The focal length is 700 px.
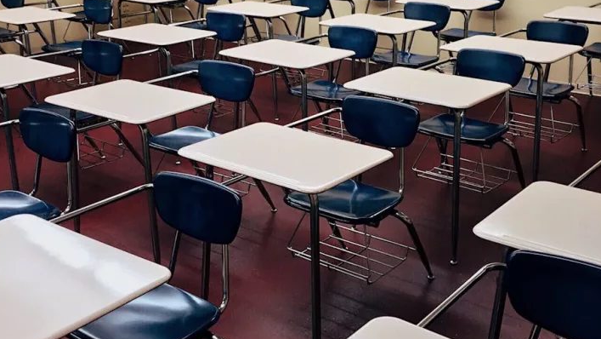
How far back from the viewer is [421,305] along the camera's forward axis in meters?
3.22

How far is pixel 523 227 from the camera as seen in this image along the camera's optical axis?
2196mm

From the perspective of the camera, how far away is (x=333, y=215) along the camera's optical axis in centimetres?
302

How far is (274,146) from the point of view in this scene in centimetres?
293

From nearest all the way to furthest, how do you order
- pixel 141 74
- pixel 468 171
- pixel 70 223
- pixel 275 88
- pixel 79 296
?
pixel 79 296, pixel 70 223, pixel 468 171, pixel 275 88, pixel 141 74

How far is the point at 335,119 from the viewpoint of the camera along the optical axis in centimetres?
530

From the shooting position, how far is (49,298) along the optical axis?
1825 millimetres

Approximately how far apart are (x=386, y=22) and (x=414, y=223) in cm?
210

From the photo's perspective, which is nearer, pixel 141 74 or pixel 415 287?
pixel 415 287

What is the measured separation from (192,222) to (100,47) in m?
2.80

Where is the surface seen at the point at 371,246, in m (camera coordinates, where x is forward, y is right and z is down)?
(3.75, 0.38, 0.41)

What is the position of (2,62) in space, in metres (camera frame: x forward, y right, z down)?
(4.43, -1.88, -0.68)

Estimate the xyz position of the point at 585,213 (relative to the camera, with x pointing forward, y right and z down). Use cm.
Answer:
(230, 93, 14)

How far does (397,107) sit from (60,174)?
2.57 metres

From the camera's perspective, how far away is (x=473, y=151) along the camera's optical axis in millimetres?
5071

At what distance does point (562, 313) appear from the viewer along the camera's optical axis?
190 cm

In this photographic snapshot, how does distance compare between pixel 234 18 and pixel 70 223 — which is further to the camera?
pixel 234 18

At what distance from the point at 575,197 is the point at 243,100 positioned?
2331 mm

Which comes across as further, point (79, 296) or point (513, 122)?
point (513, 122)

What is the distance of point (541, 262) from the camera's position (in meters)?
1.88

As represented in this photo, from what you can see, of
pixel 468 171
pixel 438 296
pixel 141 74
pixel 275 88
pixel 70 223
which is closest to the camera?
pixel 438 296

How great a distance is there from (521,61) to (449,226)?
1091 millimetres

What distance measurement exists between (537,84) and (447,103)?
109 centimetres
